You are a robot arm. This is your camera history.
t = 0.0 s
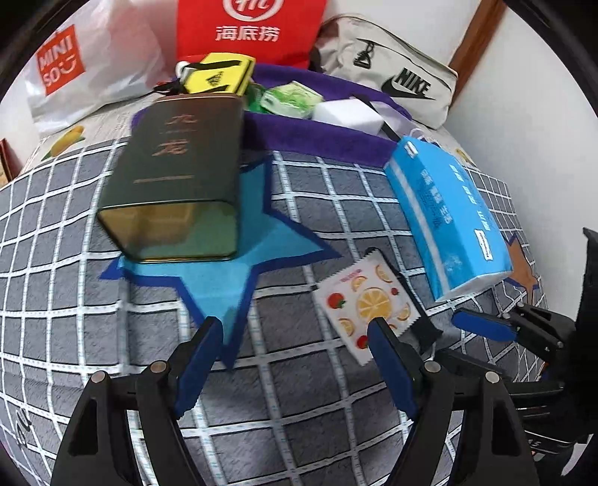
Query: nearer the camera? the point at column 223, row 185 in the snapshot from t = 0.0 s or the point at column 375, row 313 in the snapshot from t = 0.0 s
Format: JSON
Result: {"answer": "point at column 223, row 185 in the snapshot from t = 0.0 s"}
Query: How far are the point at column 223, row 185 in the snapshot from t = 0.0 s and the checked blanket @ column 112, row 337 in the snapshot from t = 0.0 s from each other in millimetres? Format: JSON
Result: {"answer_mm": 112}
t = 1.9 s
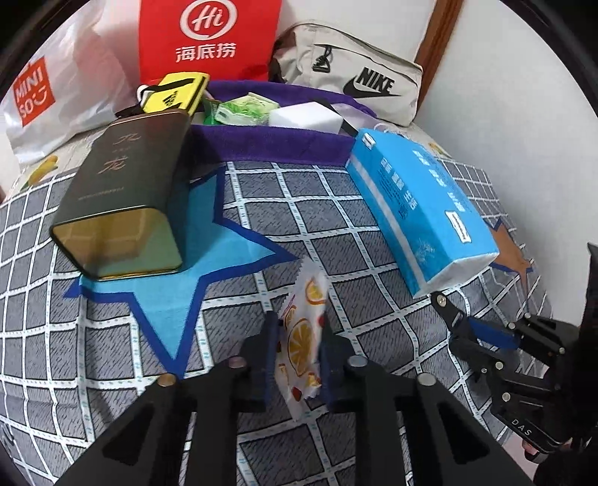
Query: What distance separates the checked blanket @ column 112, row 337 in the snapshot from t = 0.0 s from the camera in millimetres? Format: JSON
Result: {"answer_mm": 101}
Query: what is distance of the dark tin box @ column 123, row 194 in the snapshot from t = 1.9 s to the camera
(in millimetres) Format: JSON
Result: {"answer_mm": 85}
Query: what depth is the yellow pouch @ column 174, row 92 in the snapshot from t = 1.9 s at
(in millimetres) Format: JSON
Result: {"answer_mm": 182}
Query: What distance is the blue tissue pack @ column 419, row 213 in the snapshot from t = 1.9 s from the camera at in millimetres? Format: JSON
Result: {"answer_mm": 142}
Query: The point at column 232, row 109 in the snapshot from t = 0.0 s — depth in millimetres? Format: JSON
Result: {"answer_mm": 132}
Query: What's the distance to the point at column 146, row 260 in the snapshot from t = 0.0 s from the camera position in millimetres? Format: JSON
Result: {"answer_mm": 132}
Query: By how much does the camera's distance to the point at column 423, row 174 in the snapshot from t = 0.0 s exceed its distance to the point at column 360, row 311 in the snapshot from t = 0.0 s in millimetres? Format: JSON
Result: {"answer_mm": 27}
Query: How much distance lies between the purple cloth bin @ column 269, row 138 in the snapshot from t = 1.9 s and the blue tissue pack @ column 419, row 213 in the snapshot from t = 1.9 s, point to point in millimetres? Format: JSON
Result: {"answer_mm": 144}
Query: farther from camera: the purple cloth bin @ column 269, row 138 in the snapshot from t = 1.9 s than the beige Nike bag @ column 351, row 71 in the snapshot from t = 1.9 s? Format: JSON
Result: {"answer": false}
